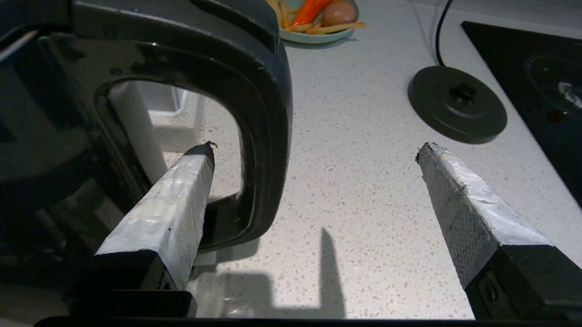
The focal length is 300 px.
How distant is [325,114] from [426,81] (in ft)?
0.568

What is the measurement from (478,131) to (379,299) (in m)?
0.269

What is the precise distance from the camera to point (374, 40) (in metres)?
0.498

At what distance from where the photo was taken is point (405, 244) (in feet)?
0.958

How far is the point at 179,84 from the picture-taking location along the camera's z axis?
7.2cm

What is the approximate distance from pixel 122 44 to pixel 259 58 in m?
0.029

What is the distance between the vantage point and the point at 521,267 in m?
0.067

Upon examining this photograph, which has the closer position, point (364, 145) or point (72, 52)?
point (72, 52)

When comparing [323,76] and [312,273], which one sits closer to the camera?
[312,273]

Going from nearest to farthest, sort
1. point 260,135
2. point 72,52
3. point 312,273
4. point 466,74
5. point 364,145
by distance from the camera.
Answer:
point 72,52 < point 260,135 < point 312,273 < point 364,145 < point 466,74

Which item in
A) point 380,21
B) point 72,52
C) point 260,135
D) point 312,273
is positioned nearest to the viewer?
point 72,52

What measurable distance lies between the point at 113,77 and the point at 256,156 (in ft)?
0.162

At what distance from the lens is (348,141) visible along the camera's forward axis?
356mm

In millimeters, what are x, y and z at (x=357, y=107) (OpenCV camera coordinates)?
(87, -80, 393)

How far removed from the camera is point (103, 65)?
6.4 cm

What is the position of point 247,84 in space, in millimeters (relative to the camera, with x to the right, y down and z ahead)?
(-11, -21, 74)

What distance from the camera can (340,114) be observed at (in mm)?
380

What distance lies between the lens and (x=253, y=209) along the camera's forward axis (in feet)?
0.459

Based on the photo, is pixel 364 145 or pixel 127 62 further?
pixel 364 145

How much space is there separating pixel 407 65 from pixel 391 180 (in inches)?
9.31

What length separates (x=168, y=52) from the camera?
6.3 centimetres

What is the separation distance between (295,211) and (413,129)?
20.7cm

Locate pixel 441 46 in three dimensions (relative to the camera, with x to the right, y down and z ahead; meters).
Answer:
(0.265, -0.217, 0.521)
